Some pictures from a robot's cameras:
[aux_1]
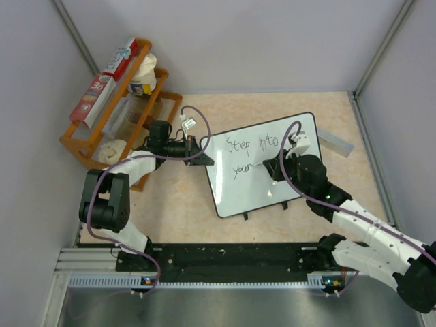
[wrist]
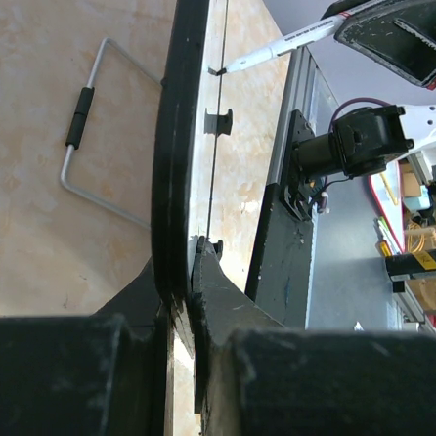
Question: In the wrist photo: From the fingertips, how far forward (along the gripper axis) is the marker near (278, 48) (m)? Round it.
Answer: 0.14 m or so.

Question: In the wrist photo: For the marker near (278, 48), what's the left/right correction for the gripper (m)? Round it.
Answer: Something like 0.06 m to the right.

